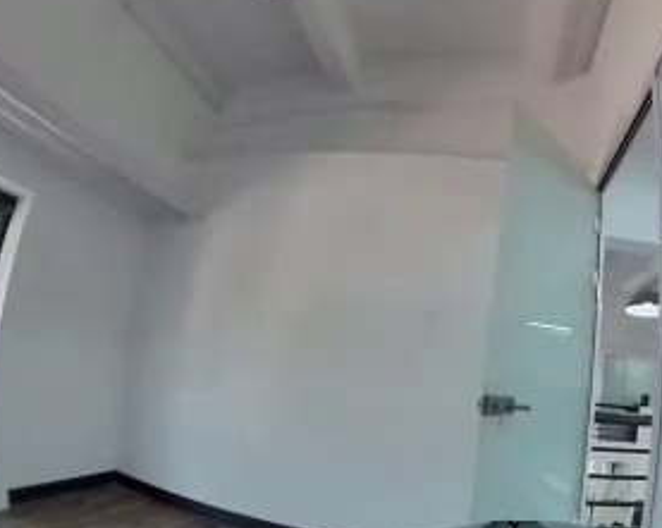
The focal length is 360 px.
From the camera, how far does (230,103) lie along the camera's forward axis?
316.8 cm

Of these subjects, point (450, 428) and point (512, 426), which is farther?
point (450, 428)

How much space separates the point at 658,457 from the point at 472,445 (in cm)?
114.3

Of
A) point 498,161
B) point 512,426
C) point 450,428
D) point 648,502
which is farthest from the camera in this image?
point 498,161

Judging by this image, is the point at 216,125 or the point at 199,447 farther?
the point at 216,125

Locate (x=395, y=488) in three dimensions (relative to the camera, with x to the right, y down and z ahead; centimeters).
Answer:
(26.2, 120.5, 173.5)

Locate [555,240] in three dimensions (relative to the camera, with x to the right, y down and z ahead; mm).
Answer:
(946, -144, 1381)

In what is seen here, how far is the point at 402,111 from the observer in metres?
2.51

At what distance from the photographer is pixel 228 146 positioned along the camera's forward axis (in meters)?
2.97

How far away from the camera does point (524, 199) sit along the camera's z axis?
129.1 cm

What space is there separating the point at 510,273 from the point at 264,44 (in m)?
2.51

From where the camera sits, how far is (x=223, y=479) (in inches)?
84.88

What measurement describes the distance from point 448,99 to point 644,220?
1.56m

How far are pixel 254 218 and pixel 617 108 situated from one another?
2.26 m

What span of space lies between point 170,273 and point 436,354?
6.423 feet

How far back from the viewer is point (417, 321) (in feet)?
6.51

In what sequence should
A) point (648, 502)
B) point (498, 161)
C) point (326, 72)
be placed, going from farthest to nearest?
1. point (326, 72)
2. point (498, 161)
3. point (648, 502)

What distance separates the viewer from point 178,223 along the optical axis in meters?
2.90

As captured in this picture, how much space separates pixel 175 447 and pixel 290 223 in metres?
1.63

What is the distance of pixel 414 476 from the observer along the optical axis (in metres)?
1.72

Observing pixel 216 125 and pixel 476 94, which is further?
pixel 216 125

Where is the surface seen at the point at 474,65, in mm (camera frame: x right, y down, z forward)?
(905, -1501, 2456)

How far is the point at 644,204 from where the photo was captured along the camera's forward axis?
1.65m
